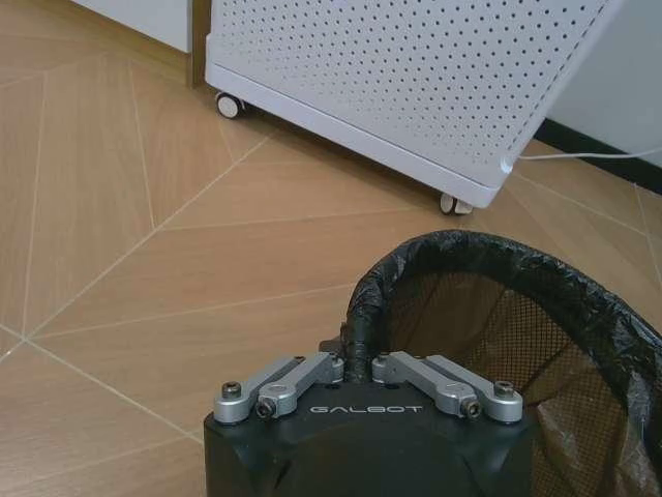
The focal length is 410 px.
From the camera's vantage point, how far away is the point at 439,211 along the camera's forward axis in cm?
75.6

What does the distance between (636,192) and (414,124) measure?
748 mm

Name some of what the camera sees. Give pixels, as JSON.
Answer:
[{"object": "trash bin", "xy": [518, 341]}]

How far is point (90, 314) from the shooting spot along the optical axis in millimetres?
455

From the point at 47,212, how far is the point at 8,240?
6.0 centimetres

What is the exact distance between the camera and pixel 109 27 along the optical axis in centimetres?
83.7

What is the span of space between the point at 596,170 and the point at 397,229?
0.697 m

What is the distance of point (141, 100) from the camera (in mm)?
752

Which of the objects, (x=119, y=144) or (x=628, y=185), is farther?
(x=628, y=185)

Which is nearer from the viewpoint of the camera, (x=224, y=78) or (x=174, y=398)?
(x=174, y=398)

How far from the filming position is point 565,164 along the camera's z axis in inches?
40.48

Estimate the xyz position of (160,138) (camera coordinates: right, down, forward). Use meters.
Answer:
(-0.296, -0.198, 0.695)

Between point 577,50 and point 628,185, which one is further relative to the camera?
point 628,185

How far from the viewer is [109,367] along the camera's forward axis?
1.381 ft

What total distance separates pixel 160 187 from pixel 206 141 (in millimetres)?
150

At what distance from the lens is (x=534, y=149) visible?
1038 millimetres

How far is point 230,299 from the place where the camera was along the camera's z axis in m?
0.516

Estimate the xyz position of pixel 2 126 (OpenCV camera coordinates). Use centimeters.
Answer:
(-50.9, -19.5, 61.9)
